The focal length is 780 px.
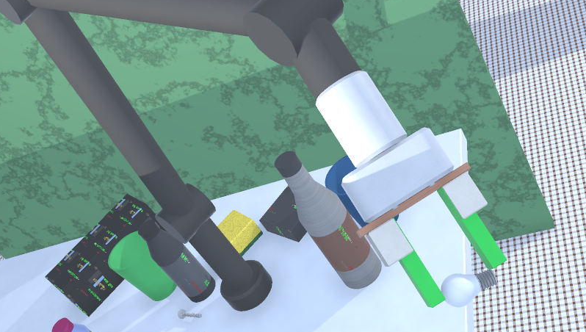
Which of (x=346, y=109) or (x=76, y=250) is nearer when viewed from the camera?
(x=346, y=109)

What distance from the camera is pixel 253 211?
1.325 metres

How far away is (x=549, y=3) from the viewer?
2402mm

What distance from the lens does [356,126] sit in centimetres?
60.5

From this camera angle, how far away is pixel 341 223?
1017 millimetres

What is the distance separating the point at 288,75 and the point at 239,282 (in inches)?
22.61

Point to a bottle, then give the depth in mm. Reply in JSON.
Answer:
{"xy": [330, 225], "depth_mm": 1008}

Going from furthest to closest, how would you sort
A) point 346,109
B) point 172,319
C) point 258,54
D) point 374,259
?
1. point 258,54
2. point 172,319
3. point 374,259
4. point 346,109

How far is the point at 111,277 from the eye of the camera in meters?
1.350

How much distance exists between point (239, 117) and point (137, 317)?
1.827 feet

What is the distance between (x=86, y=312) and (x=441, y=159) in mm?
902

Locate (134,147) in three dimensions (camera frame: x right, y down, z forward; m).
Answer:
(-0.192, -0.023, 0.945)

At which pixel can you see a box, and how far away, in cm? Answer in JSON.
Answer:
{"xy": [92, 255], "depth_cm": 132.8}

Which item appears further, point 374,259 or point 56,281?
point 56,281

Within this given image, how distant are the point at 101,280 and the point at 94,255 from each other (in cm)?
4.8

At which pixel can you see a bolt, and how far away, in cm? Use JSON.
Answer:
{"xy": [184, 314], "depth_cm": 121.0}

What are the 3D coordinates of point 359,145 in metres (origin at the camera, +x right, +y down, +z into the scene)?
(0.051, -0.016, 0.606)

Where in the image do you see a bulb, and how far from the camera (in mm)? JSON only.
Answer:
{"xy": [466, 286], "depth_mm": 596}

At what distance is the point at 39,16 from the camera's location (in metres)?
0.791

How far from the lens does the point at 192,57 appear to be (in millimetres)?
1591

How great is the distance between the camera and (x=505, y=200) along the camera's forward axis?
68.92 inches
